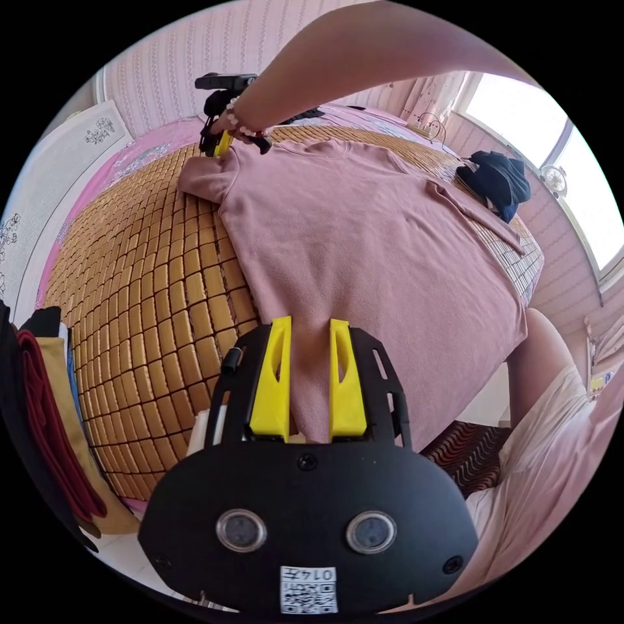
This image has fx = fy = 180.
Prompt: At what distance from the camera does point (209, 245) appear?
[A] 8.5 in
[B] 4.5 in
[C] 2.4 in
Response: A

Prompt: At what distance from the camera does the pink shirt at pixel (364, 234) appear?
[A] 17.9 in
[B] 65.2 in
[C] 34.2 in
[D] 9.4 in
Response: D

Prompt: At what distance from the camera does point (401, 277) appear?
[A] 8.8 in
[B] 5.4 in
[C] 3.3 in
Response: A

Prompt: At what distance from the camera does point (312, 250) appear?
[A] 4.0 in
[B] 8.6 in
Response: B

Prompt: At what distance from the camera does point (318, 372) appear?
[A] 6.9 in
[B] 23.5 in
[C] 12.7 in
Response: A

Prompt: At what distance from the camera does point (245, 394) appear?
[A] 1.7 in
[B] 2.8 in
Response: B

